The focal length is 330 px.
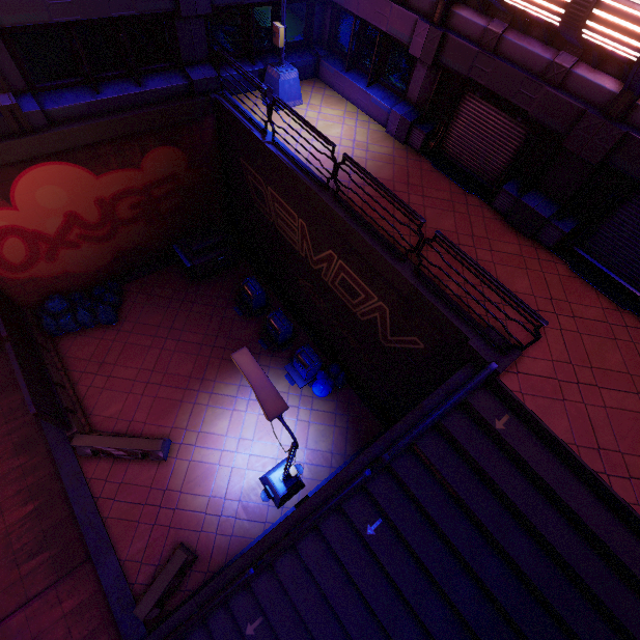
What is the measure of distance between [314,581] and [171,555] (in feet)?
14.3

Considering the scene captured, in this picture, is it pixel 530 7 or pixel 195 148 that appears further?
pixel 195 148

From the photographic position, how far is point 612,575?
234 inches

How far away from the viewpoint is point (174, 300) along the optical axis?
13319 millimetres

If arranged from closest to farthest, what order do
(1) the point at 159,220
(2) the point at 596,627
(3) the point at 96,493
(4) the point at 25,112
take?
1. (2) the point at 596,627
2. (4) the point at 25,112
3. (3) the point at 96,493
4. (1) the point at 159,220

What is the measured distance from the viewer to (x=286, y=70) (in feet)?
34.7

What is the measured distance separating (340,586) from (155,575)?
527 cm

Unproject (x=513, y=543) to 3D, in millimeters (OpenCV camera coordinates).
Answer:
(3659, 4210, 6336)

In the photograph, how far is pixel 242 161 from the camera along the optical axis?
37.1 ft

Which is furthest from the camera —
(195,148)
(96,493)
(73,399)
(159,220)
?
(159,220)

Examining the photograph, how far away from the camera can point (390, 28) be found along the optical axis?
9.61 m

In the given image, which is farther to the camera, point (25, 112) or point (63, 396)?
point (63, 396)

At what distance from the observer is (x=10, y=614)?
816 cm

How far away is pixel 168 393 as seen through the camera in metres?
11.4

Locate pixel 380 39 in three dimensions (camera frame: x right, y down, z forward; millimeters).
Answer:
(1953, -9133, 10764)

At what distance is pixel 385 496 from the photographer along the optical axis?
7133 millimetres

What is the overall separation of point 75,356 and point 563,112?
15.9m

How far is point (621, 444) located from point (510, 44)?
913 cm

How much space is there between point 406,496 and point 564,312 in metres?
5.73

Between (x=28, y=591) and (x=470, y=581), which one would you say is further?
(x=28, y=591)

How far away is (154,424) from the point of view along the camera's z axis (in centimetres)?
1079

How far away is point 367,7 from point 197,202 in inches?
337

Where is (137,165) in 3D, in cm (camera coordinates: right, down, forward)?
(-598, -506, 1076)
